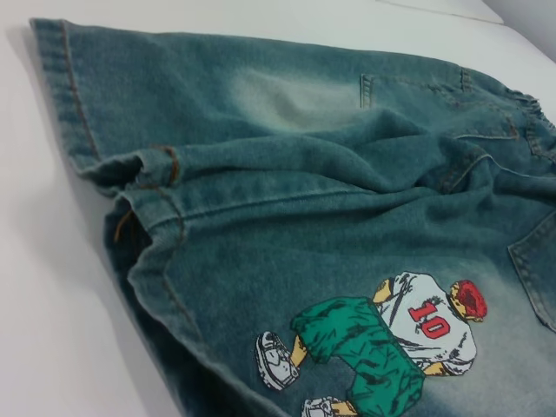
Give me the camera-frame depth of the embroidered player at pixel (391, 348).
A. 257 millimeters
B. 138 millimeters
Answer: A.
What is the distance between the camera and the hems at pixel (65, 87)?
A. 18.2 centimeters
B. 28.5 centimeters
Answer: B.
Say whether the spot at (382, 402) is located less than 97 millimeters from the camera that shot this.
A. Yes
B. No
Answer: B.
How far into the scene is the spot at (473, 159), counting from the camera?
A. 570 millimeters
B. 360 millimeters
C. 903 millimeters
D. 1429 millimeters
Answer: B.
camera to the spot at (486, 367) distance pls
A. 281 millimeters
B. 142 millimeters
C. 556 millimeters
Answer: A.
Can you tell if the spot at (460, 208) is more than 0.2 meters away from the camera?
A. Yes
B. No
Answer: A.
